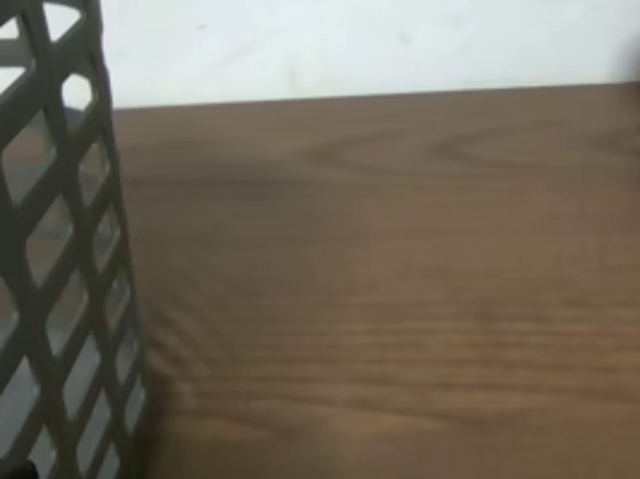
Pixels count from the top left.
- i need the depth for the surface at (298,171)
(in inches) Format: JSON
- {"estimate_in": 20.4}
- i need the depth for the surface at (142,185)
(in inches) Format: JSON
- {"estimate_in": 20.6}
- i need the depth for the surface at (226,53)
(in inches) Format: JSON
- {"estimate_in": 23.9}
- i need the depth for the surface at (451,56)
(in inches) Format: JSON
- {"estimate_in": 23.4}
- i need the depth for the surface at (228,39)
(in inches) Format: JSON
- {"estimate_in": 23.6}
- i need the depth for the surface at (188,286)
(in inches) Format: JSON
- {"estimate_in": 16.7}
